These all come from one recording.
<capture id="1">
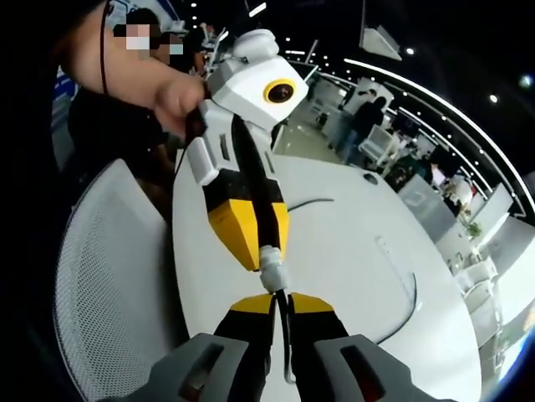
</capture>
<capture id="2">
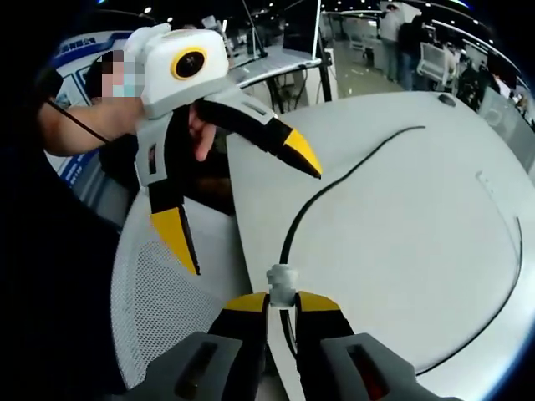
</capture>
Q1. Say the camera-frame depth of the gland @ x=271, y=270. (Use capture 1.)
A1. The depth of the gland @ x=271, y=270 is 4 in.

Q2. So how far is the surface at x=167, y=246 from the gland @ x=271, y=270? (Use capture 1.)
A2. A straight line from the surface at x=167, y=246 to the gland @ x=271, y=270 would be 11 in long.

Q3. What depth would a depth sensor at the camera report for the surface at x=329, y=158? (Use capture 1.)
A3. The distance between the lens and the surface at x=329, y=158 is 121 in.

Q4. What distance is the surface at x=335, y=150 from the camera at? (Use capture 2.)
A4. The photo places the surface at x=335, y=150 at a depth of 14 in.

